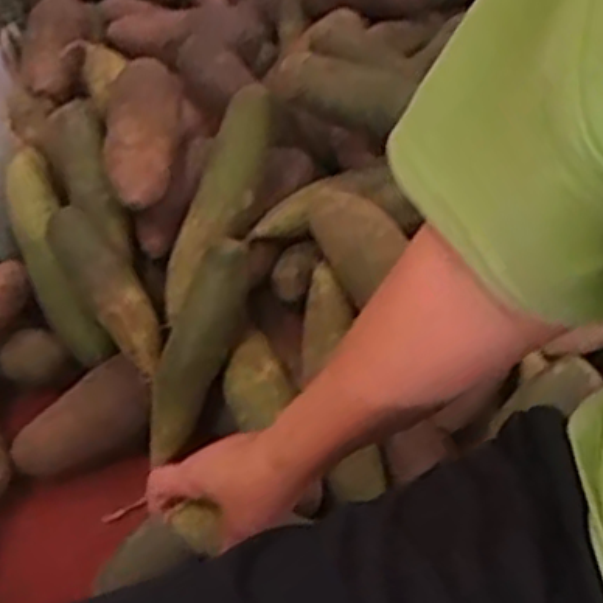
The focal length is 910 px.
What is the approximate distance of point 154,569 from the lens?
0.707 m

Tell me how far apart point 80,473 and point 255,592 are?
0.468 metres

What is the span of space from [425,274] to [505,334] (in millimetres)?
49

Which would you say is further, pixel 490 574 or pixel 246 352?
pixel 246 352

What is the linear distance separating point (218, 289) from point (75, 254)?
16.1 centimetres

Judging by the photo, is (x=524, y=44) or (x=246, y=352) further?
(x=246, y=352)

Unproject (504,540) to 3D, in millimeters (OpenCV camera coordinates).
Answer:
(84, 100, 381)

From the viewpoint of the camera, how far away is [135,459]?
2.698ft

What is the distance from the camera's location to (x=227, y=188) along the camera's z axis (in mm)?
842

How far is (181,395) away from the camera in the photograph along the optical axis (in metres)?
0.768

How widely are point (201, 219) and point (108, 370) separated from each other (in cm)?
15.8

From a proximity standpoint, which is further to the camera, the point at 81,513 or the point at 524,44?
the point at 81,513

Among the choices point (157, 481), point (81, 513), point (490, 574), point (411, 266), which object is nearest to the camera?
point (490, 574)

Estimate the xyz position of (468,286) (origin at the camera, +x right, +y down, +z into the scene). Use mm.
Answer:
(79, -5, 463)

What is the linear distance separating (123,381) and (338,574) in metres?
0.479

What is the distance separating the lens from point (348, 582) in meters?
0.371

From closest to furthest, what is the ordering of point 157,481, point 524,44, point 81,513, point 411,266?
point 524,44, point 411,266, point 157,481, point 81,513

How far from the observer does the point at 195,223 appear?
0.829 m

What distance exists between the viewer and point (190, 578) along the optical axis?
0.365m

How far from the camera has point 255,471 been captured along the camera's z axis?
0.563 meters

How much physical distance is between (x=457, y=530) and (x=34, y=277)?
1.883ft

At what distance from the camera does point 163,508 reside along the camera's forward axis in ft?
2.057

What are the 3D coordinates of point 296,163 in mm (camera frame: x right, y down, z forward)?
(-8, -124, 890)
